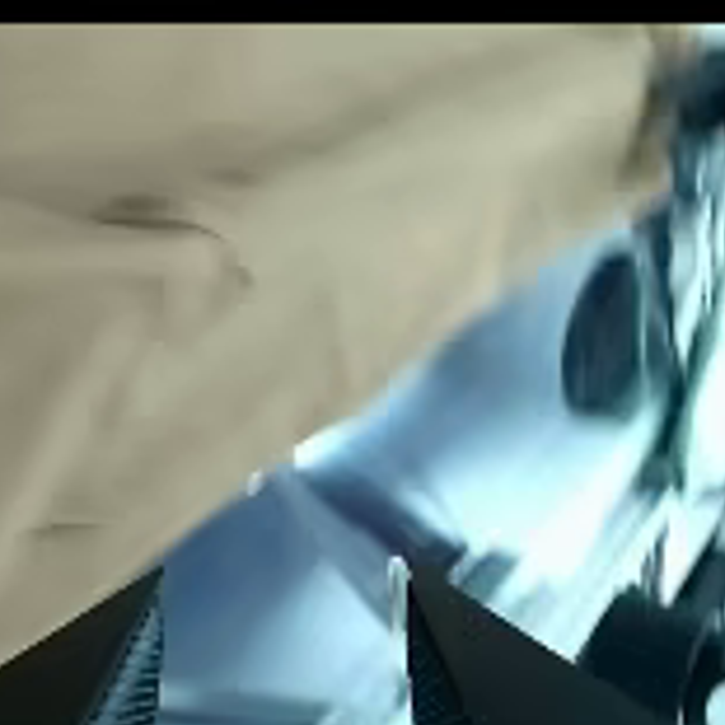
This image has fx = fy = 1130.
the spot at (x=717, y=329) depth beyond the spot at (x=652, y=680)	12 cm.
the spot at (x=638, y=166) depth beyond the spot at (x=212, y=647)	29 cm.
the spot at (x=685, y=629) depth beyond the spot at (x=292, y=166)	39 cm.
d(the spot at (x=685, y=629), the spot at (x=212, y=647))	47 cm.
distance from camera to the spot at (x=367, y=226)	45 cm.
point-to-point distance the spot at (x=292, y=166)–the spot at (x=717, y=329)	57 cm.
